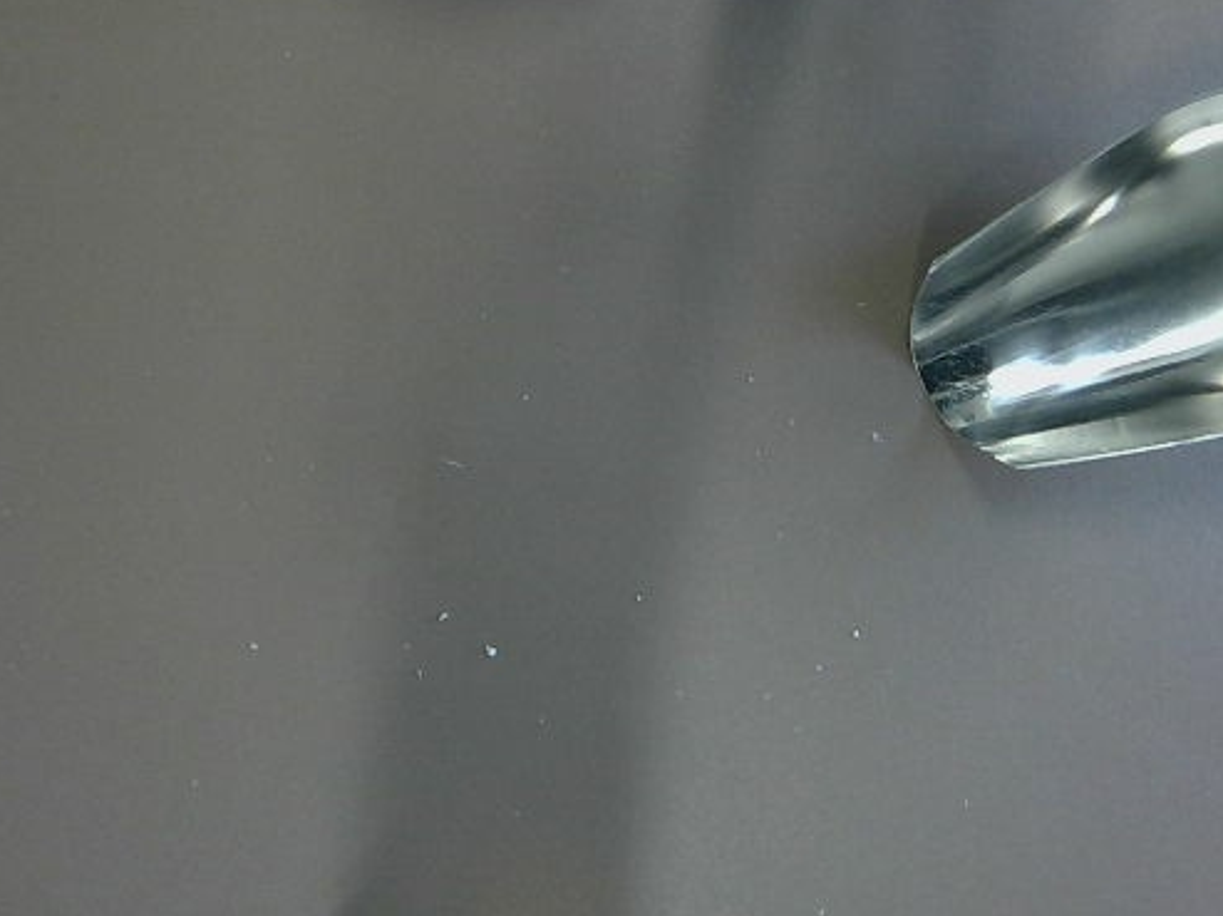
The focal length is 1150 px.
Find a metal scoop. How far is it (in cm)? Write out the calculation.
Pixel: (1216, 279)
Endpoints: (1138, 132), (1214, 435)
Size in the image = sqrt((1214 - 1138)^2 + (435 - 132)^2) = 312 px
Real size: about 9.2 cm
Depth = focal length * real size / size in the image = 1150 * 9.2 / 312 = 33.9 cm
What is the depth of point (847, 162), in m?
0.377
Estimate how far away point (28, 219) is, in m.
0.397
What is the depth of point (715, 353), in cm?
37.6
